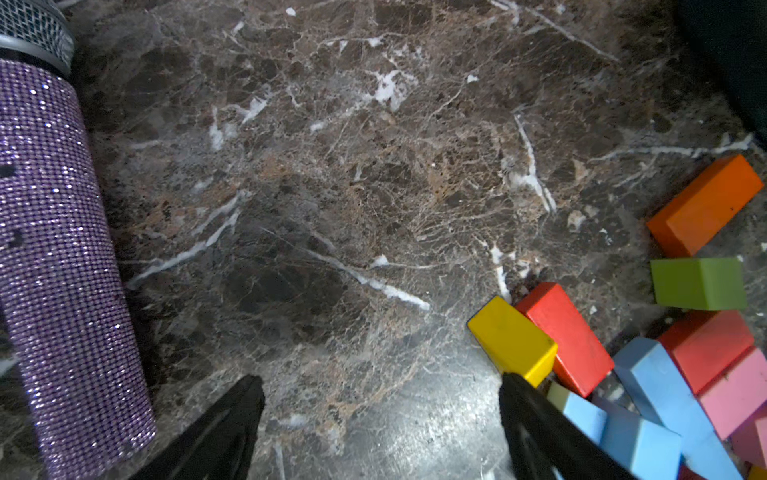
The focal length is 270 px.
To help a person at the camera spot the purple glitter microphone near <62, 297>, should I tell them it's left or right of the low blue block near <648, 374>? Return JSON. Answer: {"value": "left"}
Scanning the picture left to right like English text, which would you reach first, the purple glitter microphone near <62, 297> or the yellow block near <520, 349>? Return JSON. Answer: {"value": "the purple glitter microphone"}
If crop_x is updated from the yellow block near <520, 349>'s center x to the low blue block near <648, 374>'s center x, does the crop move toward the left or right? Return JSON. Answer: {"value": "right"}
